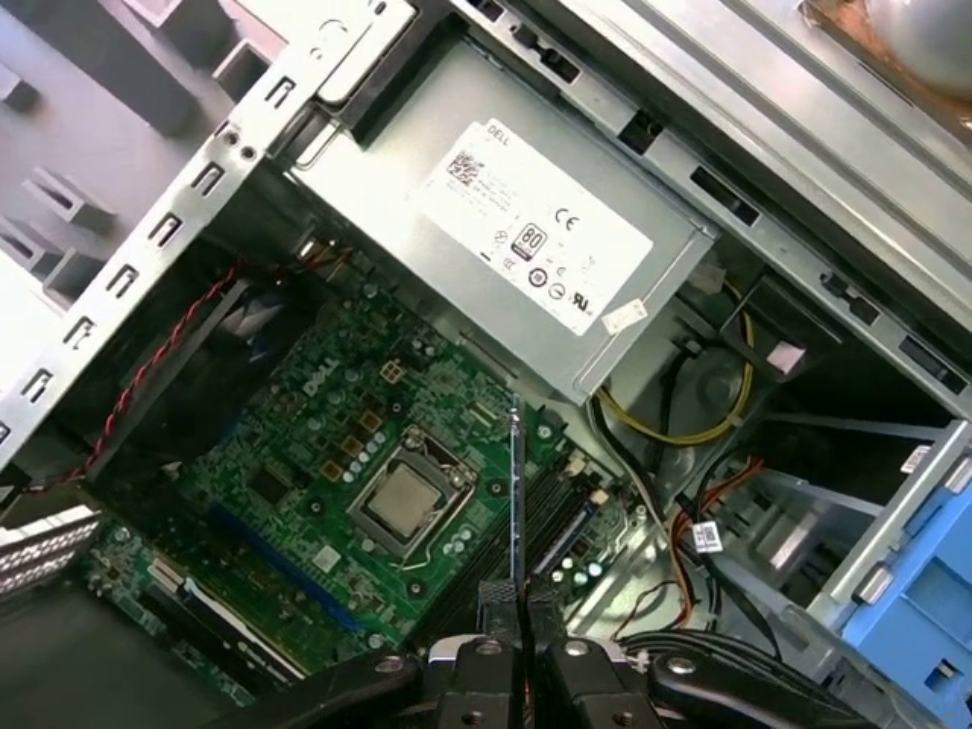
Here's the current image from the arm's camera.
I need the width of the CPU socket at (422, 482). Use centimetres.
4.6 centimetres.
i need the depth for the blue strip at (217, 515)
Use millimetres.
344 millimetres.
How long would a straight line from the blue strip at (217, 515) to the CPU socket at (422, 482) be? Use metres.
0.119 metres.
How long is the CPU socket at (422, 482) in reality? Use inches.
2.6 inches.
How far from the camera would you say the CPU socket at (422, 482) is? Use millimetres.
344 millimetres.
